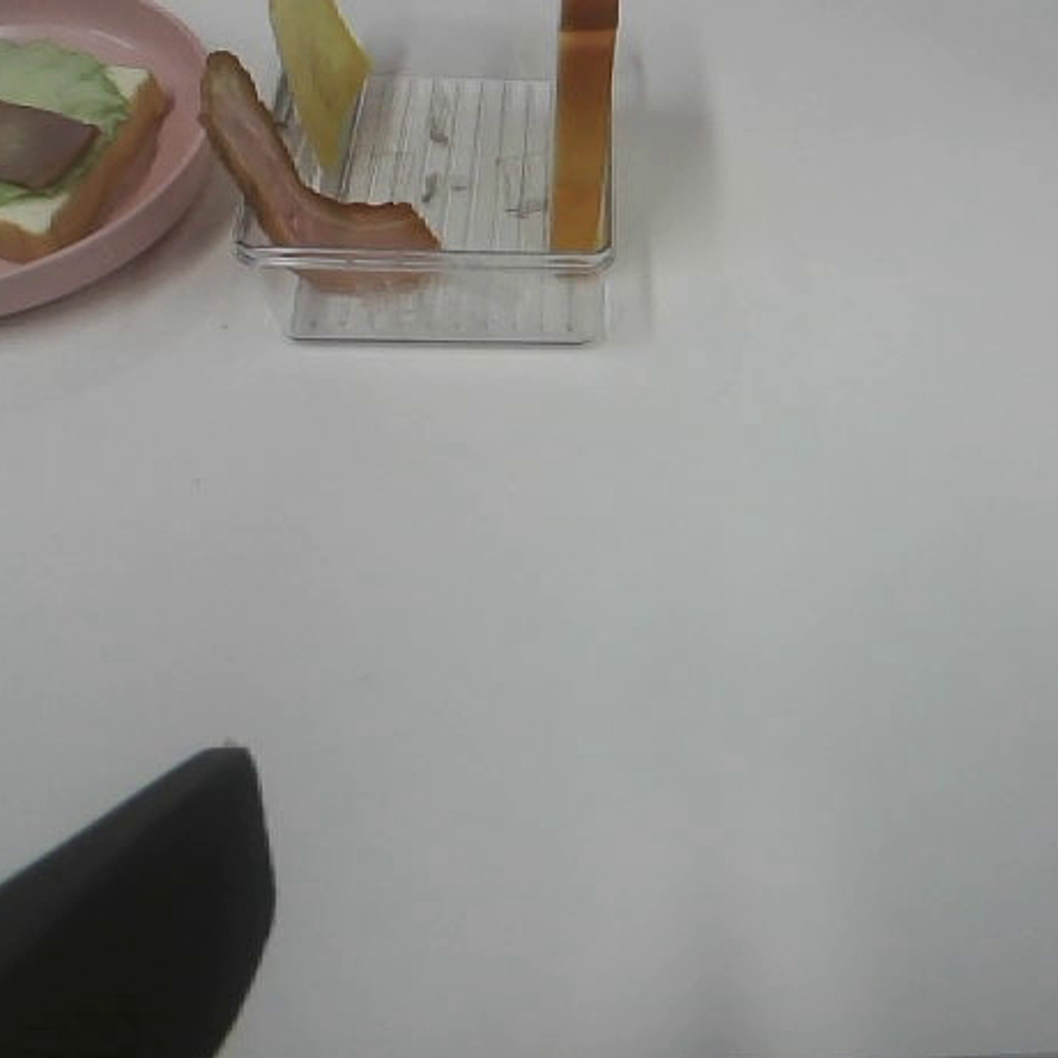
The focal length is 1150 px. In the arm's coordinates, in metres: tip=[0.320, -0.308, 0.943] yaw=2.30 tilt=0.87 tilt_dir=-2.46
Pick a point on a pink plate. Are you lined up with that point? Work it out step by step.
Pink plate: at (139, 212)
Spot straight below the gripper: (620, 1019)
Gap right in the image ≈ -0.185 m
Gap up in the image ≈ 0.276 m
Image right, in the arm's axes = (cos(yaw), sin(yaw)) = (cos(2.30), sin(2.30)) = (-0.666, 0.746)
Image up, in the arm's axes = (-sin(yaw), cos(yaw)) = (-0.746, -0.666)
Move = gap right * image right + gap up * image up = -0.185 * (-0.666, 0.746) + 0.276 * (-0.746, -0.666) = (-0.083, -0.322) m
New position = tip + move = (0.320, -0.308) + (-0.083, -0.322) = (0.237, -0.630) m
Length of the move = sqrt((-0.083)^2 + (-0.322)^2) = 0.333 m
Lined up (within 0.02 m)? 0.333 >= 0.02, so no
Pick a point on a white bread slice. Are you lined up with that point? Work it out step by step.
White bread slice: at (31, 228)
Spot straight below the gripper: (620, 1019)
Gap right in the image ≈ -0.225 m
Gap up in the image ≈ 0.272 m
Image right, in the arm's axes = (cos(yaw), sin(yaw)) = (cos(2.30), sin(2.30)) = (-0.666, 0.746)
Image up, in the arm's axes = (-sin(yaw), cos(yaw)) = (-0.746, -0.666)
Move = gap right * image right + gap up * image up = -0.225 * (-0.666, 0.746) + 0.272 * (-0.746, -0.666) = (-0.053, -0.349) m
New position = tip + move = (0.320, -0.308) + (-0.053, -0.349) = (0.267, -0.657) m
Length of the move = sqrt((-0.053)^2 + (-0.349)^2) = 0.353 m
Lined up (within 0.02 m)? 0.353 >= 0.02, so no
